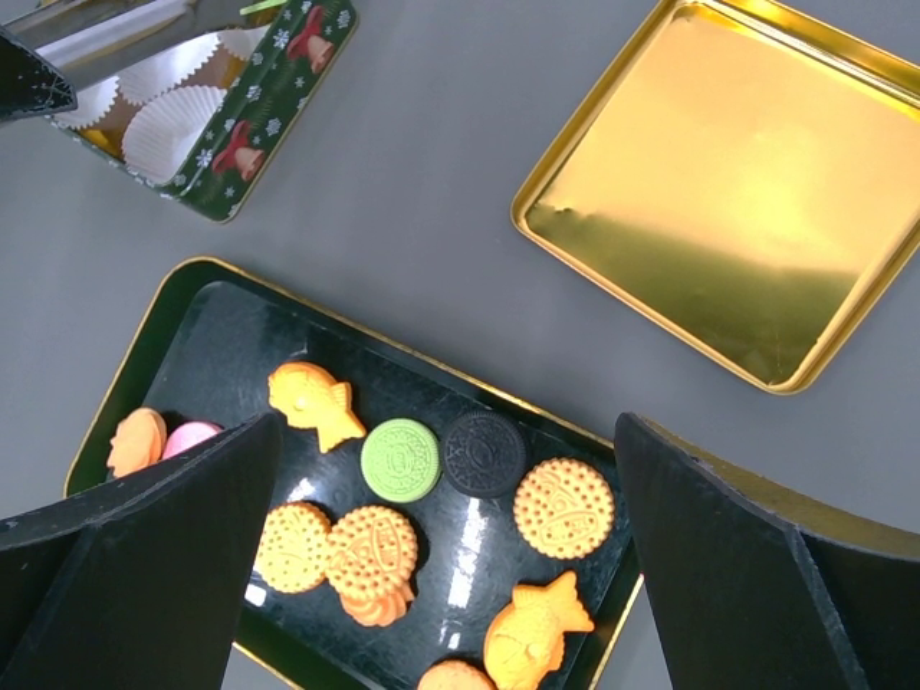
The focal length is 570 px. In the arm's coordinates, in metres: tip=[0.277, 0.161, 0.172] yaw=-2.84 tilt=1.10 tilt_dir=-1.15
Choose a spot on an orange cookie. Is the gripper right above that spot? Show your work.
Orange cookie: at (564, 502)
Going straight down, the gripper lands at: (514, 449)
Error right in the image: about 0.024 m
Error up in the image: about -0.025 m
Image right, in the arm's axes = (cos(yaw), sin(yaw)) = (cos(-2.84), sin(-2.84)) = (-0.955, -0.297)
Image up, in the arm's axes = (-sin(yaw), cos(yaw)) = (0.297, -0.955)
Move = error right * image right + error up * image up = 0.024 * (-0.955, -0.297) + (-0.025) * (0.297, -0.955) = (-0.030, 0.017) m
New position = tip + move = (0.277, 0.161) + (-0.030, 0.017) = (0.247, 0.178) m
Length of the move = sqrt((-0.030)^2 + 0.017^2) = 0.034 m
Lined up (within 0.02 m)? 0.034 >= 0.02, so no
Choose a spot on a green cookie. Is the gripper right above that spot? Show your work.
Green cookie: at (400, 467)
Going straight down, the gripper lands at: (514, 449)
Error right in the image: about -0.062 m
Error up in the image: about -0.009 m
Image right, in the arm's axes = (cos(yaw), sin(yaw)) = (cos(-2.84), sin(-2.84)) = (-0.955, -0.297)
Image up, in the arm's axes = (-sin(yaw), cos(yaw)) = (0.297, -0.955)
Move = error right * image right + error up * image up = -0.062 * (-0.955, -0.297) + (-0.009) * (0.297, -0.955) = (0.057, 0.027) m
New position = tip + move = (0.277, 0.161) + (0.057, 0.027) = (0.334, 0.188) m
Length of the move = sqrt(0.057^2 + 0.027^2) = 0.063 m
Lined up (within 0.02 m)? 0.063 >= 0.02, so no
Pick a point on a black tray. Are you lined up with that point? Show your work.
Black tray: at (219, 329)
Going straight down, the gripper lands at: (514, 449)
Error right in the image: about -0.184 m
Error up in the image: about 0.075 m
Image right, in the arm's axes = (cos(yaw), sin(yaw)) = (cos(-2.84), sin(-2.84)) = (-0.955, -0.297)
Image up, in the arm's axes = (-sin(yaw), cos(yaw)) = (0.297, -0.955)
Move = error right * image right + error up * image up = -0.184 * (-0.955, -0.297) + 0.075 * (0.297, -0.955) = (0.198, -0.017) m
New position = tip + move = (0.277, 0.161) + (0.198, -0.017) = (0.475, 0.144) m
Length of the move = sqrt(0.198^2 + (-0.017)^2) = 0.199 m
Lined up (within 0.02 m)? 0.199 >= 0.02, so no
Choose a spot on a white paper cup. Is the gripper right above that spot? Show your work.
White paper cup: at (161, 135)
Going straight down, the gripper lands at: (514, 449)
Error right in the image: about -0.213 m
Error up in the image: about 0.192 m
Image right, in the arm's axes = (cos(yaw), sin(yaw)) = (cos(-2.84), sin(-2.84)) = (-0.955, -0.297)
Image up, in the arm's axes = (-sin(yaw), cos(yaw)) = (0.297, -0.955)
Move = error right * image right + error up * image up = -0.213 * (-0.955, -0.297) + 0.192 * (0.297, -0.955) = (0.260, -0.120) m
New position = tip + move = (0.277, 0.161) + (0.260, -0.120) = (0.537, 0.041) m
Length of the move = sqrt(0.260^2 + (-0.120)^2) = 0.286 m
Lined up (within 0.02 m)? 0.286 >= 0.02, so no
